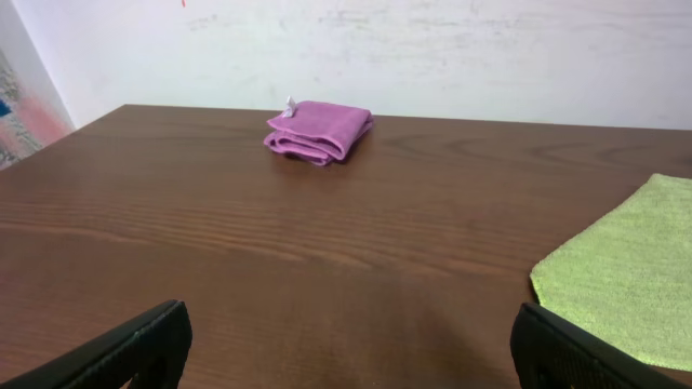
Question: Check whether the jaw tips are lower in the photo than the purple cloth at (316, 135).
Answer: yes

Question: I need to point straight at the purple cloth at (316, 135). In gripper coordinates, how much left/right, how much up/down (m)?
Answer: 0.042 meters left and 0.058 meters down

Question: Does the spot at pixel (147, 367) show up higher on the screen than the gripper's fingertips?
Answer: no

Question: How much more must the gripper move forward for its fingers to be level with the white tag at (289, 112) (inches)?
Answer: roughly 16.9 inches

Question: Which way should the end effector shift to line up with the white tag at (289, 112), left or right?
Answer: left

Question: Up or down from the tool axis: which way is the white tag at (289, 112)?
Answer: down

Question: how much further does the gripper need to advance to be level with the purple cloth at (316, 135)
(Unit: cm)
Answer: roughly 36.8 centimeters

